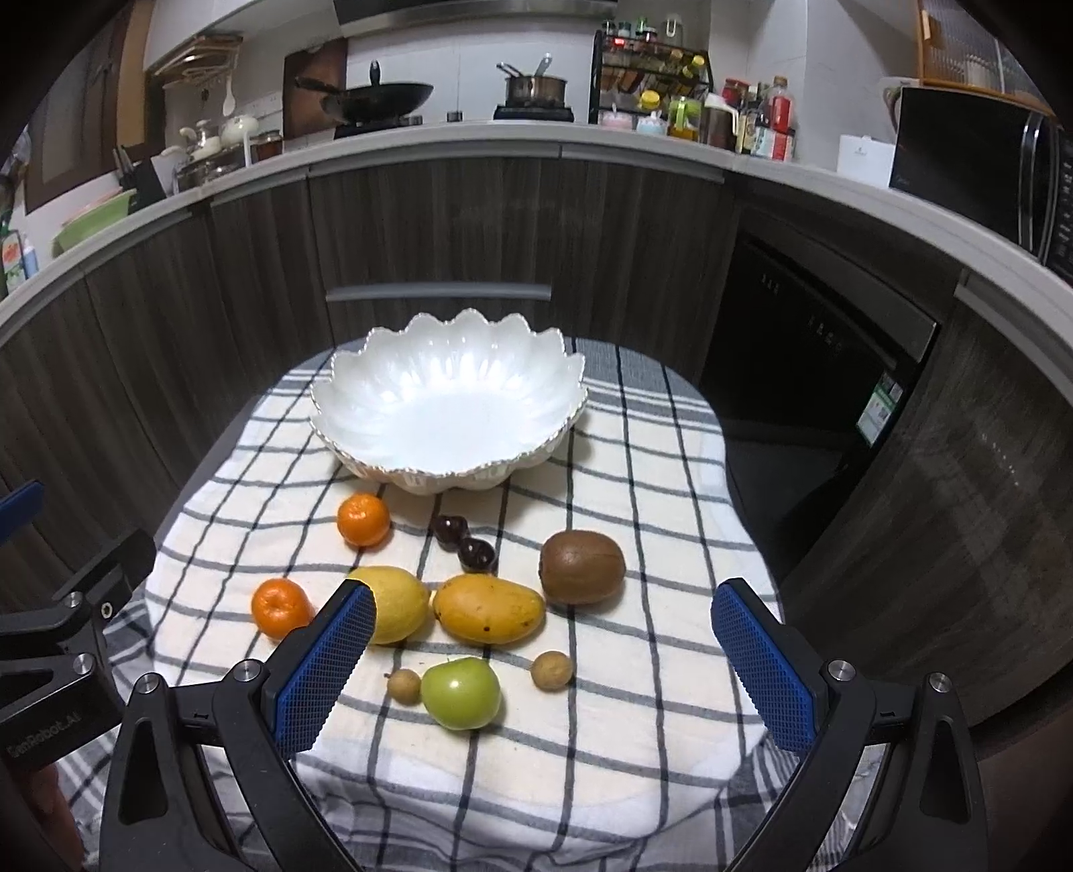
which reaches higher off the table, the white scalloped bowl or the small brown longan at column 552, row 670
The white scalloped bowl.

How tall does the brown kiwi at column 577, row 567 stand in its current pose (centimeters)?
Around 4.6 centimeters.

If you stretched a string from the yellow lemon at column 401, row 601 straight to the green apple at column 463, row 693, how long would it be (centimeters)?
Around 7.4 centimeters.

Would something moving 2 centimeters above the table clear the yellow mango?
Nope.

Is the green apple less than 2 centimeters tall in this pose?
Nope.

